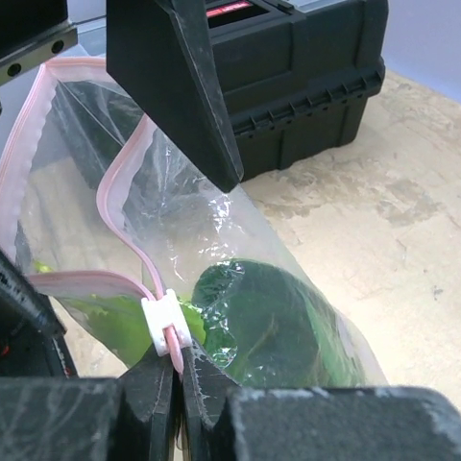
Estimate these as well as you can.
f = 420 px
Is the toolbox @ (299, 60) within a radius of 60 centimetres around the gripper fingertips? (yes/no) yes
